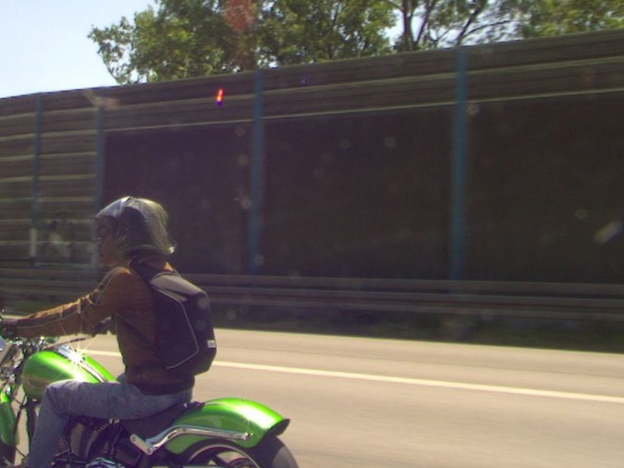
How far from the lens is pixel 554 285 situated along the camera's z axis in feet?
42.8

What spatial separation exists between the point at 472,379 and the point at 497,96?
6962mm

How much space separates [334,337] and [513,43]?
5968mm

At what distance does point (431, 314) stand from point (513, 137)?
335 centimetres

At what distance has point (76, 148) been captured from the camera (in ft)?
59.0

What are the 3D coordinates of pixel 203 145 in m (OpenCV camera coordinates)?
(-2.31, -1.81, 16.61)

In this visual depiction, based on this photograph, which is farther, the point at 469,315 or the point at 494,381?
the point at 469,315

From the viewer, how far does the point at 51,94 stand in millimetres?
18342

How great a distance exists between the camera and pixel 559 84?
561 inches

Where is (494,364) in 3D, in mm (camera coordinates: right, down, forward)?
(2200, 1561, 10363)

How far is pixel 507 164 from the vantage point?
14458 mm

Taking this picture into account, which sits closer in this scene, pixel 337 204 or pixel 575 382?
pixel 575 382

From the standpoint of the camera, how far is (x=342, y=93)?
616 inches

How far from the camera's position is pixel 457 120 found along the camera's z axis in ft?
48.6

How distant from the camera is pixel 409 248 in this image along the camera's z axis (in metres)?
15.0

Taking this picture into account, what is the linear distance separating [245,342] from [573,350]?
9734 millimetres

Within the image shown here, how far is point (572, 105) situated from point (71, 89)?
1087cm

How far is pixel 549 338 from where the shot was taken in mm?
13053

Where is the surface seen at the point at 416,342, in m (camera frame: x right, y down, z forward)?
(1.54, 1.59, 12.55)

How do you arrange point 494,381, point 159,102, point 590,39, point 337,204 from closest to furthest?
point 494,381
point 590,39
point 337,204
point 159,102

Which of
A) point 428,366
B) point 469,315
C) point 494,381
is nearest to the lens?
point 494,381

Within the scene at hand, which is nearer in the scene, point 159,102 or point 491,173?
point 491,173

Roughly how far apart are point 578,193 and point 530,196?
0.74 metres
